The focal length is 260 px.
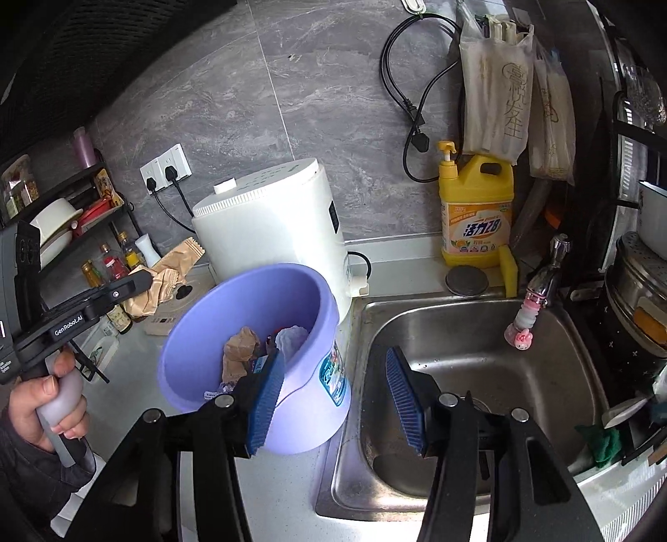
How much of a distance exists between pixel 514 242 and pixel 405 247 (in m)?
0.236

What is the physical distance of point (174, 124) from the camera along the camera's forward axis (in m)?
0.424

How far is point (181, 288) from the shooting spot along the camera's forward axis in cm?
61.2

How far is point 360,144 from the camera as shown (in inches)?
16.72

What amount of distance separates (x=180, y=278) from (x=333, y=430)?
22.7 cm

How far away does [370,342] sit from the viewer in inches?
15.36

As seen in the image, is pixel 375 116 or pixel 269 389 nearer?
pixel 269 389

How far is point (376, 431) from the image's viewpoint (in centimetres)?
32.8

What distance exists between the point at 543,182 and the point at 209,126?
2.268ft

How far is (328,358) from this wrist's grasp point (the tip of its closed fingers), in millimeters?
97

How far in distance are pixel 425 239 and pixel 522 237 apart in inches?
8.30

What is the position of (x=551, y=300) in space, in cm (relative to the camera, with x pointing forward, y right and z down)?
(32.2, 37.4, 2.6)

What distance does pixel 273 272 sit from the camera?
0.297 meters

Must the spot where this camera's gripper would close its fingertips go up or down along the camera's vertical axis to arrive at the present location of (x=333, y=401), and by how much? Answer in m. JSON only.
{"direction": "down", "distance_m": 0.079}

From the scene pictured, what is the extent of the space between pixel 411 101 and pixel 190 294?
66.8cm

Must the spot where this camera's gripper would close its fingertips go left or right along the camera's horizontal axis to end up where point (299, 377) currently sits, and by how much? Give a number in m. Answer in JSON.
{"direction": "left", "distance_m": 0.025}

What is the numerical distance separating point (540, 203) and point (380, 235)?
355 millimetres

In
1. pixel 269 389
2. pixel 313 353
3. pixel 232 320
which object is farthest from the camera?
pixel 232 320

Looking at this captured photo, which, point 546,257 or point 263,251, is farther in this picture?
point 546,257

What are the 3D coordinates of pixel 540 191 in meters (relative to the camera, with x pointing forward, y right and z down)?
(0.351, 0.399, -0.181)

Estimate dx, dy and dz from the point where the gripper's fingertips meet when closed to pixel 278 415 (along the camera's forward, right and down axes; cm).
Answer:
(6.1, -4.7, 7.1)

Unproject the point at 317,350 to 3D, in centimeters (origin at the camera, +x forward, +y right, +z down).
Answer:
(18.2, -1.2, 4.7)

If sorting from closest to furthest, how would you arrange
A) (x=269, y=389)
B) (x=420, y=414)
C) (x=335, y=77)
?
(x=420, y=414) < (x=269, y=389) < (x=335, y=77)

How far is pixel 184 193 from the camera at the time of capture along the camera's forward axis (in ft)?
1.765

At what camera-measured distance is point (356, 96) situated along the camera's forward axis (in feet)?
1.205

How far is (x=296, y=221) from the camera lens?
0.308 m

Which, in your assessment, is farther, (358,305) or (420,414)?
(358,305)
